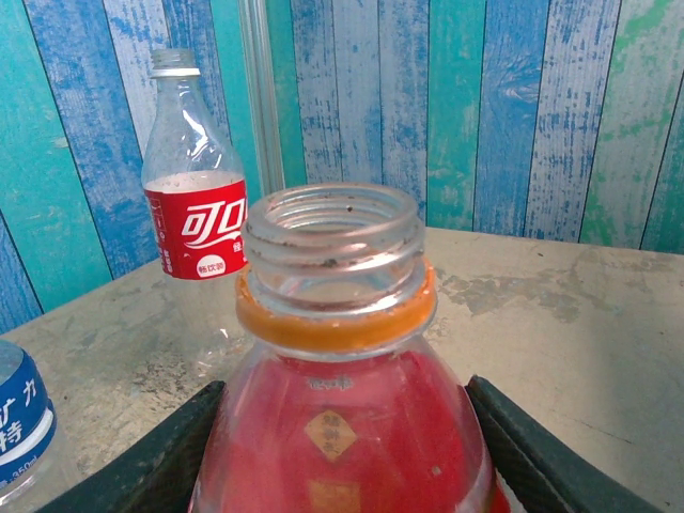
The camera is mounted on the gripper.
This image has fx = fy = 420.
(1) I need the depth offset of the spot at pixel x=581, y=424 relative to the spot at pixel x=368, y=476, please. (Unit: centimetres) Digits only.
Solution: 23.3
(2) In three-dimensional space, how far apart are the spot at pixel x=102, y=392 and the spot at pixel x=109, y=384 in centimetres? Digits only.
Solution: 1.1
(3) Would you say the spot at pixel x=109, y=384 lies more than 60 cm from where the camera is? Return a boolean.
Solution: False
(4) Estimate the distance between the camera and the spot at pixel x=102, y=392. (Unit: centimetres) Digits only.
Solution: 34.9
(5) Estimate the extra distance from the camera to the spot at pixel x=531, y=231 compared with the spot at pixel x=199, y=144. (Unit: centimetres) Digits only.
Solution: 38.9
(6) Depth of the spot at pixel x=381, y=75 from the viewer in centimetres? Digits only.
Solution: 68.1
